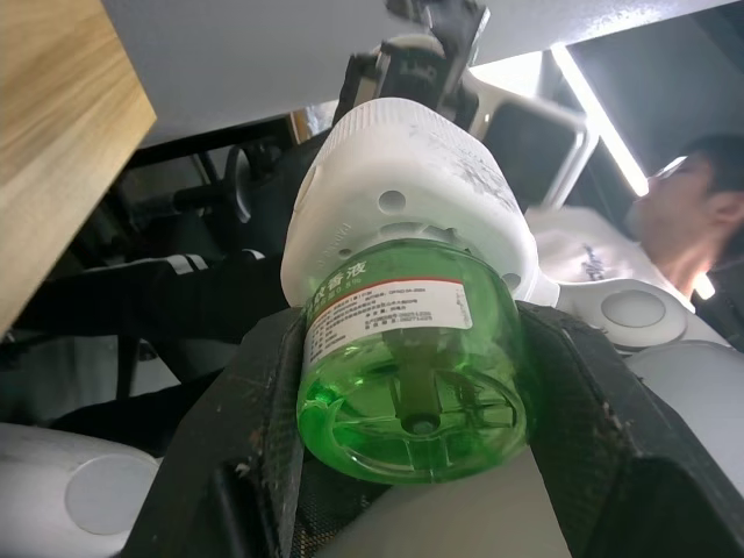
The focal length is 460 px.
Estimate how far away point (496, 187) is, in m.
0.099
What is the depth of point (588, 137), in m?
0.183
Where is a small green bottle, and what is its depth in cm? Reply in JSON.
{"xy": [420, 390], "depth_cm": 7.0}
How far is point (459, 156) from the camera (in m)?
0.099
